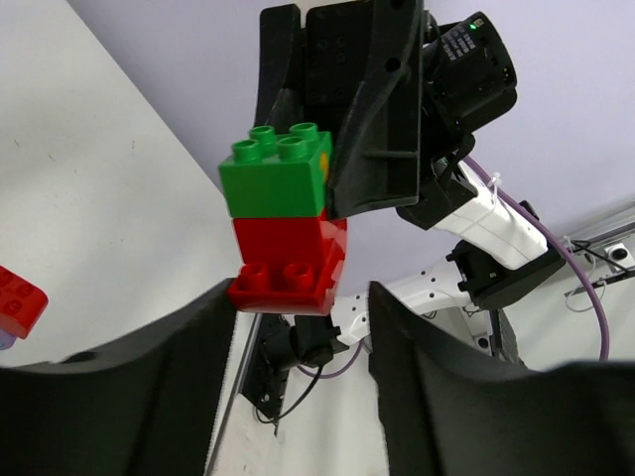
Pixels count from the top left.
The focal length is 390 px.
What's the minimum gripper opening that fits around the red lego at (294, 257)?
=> 3.7 centimetres.
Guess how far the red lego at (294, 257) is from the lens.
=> 13.3 centimetres.
